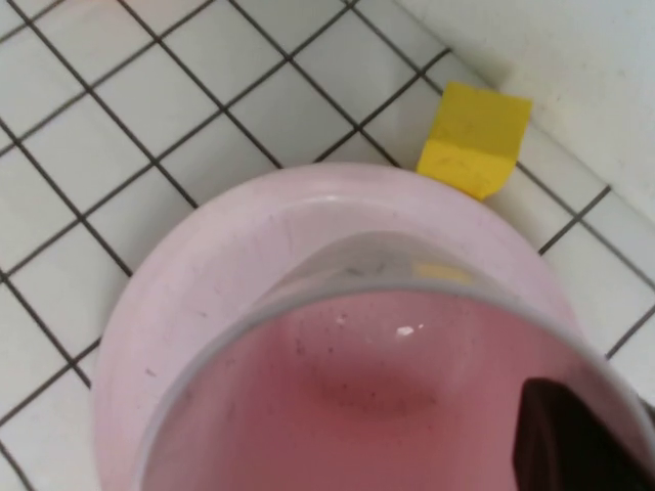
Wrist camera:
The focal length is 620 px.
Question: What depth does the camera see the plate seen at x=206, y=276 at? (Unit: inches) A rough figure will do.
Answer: 12 inches from the camera.

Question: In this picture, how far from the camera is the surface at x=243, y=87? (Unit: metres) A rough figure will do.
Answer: It's 0.34 metres away.

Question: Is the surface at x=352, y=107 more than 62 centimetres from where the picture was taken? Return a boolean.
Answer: False

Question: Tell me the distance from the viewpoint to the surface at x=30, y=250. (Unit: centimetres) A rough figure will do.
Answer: Roughly 31 centimetres.

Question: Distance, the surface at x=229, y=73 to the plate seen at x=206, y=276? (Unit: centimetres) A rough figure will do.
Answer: I'd say 12 centimetres.

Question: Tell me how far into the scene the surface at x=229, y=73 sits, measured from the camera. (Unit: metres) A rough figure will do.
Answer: It's 0.34 metres away.

